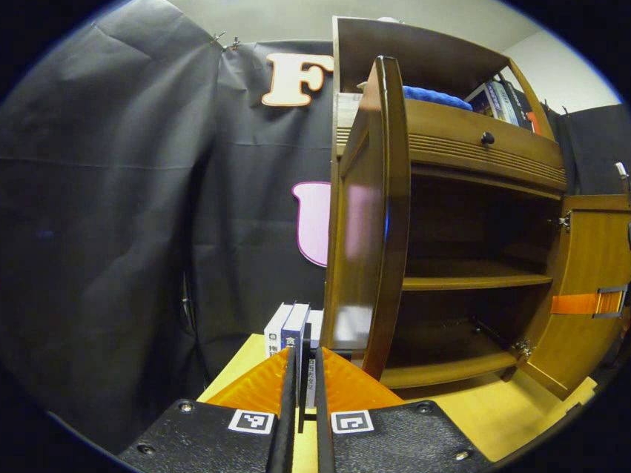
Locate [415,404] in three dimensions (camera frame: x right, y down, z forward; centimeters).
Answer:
(3.8, 7.1, 6.1)

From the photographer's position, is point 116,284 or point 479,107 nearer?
point 116,284

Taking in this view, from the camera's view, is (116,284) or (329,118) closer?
(116,284)

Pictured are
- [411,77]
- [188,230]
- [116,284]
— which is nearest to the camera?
[116,284]

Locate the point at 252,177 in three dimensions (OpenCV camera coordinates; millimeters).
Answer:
(-193, -207, 692)

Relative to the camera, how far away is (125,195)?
343 mm

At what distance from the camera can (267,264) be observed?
730 mm

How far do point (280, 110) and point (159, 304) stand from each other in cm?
74.6

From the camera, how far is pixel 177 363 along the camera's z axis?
1.663 ft

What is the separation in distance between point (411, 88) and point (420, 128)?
135 millimetres

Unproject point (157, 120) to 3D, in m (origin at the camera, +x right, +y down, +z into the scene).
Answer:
(-0.353, -0.300, 0.386)

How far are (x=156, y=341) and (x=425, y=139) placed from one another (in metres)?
0.740

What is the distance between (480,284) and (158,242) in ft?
2.152

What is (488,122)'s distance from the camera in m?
0.317

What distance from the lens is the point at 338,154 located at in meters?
0.345

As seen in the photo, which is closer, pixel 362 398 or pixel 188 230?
pixel 362 398

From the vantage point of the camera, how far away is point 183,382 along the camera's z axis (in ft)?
1.693

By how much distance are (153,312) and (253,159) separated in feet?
1.864

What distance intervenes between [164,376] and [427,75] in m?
1.366

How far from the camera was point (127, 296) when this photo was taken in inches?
13.65

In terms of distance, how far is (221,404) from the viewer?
0.067 metres

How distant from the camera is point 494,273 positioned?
421mm

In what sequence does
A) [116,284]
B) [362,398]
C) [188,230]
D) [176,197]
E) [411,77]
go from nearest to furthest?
[362,398], [116,284], [176,197], [188,230], [411,77]
